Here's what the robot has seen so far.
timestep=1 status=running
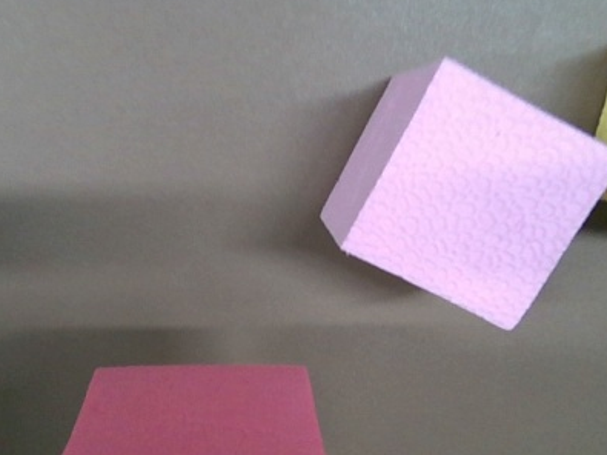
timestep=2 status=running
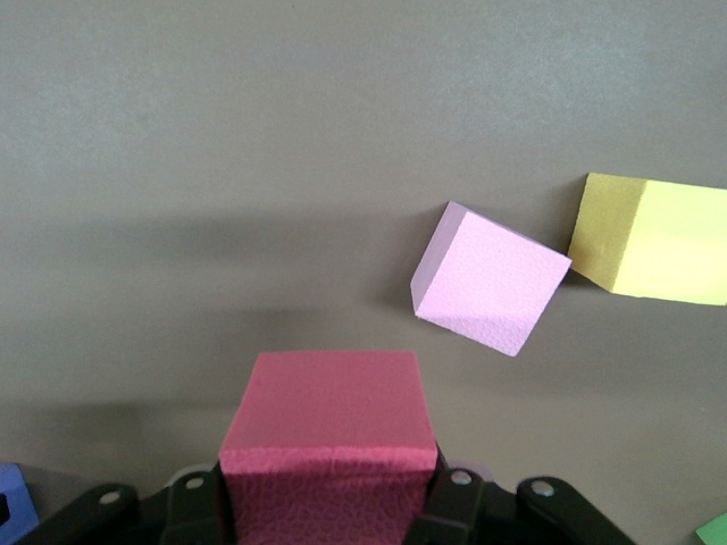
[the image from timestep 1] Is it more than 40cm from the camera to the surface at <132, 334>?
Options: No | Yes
No
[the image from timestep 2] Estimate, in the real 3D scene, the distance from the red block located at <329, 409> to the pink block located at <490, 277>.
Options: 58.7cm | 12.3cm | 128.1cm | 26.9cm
12.3cm
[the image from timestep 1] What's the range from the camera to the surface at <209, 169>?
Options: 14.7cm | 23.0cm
23.0cm
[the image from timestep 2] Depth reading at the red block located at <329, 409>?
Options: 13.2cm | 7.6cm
13.2cm
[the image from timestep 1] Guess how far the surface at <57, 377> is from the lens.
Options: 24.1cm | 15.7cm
24.1cm
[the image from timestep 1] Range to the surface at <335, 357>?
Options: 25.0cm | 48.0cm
25.0cm
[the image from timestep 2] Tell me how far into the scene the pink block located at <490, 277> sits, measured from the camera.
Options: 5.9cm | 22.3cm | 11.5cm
22.3cm
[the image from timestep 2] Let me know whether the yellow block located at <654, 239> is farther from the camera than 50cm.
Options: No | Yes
No
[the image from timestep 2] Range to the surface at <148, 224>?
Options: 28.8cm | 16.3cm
28.8cm
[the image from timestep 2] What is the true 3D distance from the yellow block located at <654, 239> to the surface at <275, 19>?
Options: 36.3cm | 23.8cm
23.8cm
